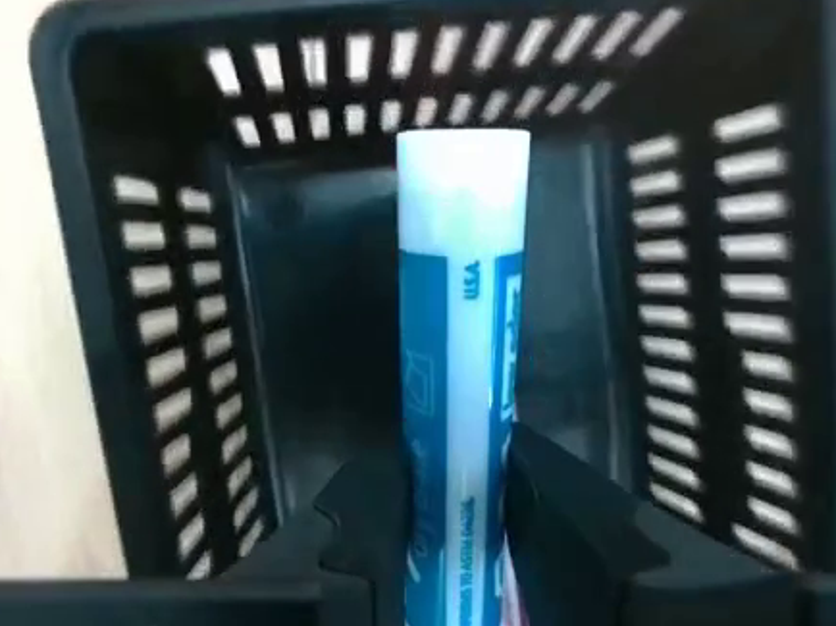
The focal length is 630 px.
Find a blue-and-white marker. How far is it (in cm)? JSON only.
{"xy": [461, 166], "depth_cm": 7.9}
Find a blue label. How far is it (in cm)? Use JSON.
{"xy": [422, 268], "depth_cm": 8.3}
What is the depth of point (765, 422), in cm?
11.2
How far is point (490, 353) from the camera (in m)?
0.084
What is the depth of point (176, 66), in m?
0.091
